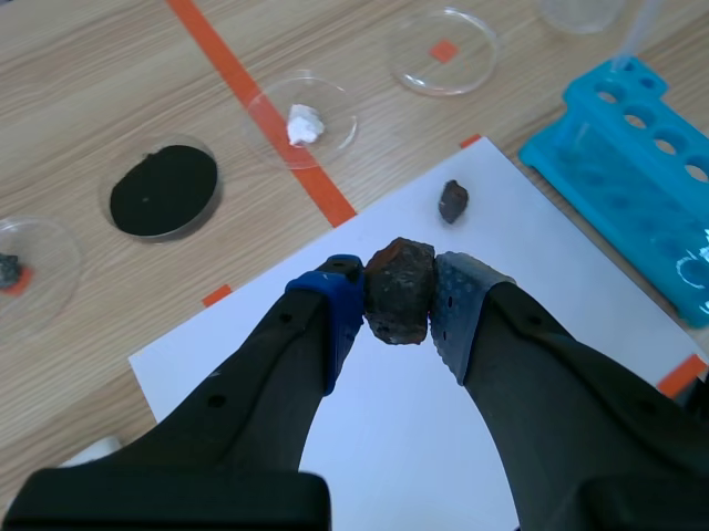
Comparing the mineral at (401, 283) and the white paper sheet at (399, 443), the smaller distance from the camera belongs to the mineral.
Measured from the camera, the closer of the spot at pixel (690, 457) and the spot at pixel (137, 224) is the spot at pixel (690, 457).
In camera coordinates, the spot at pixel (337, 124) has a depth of 34.3 centimeters.
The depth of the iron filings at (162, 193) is 32.2 centimeters.
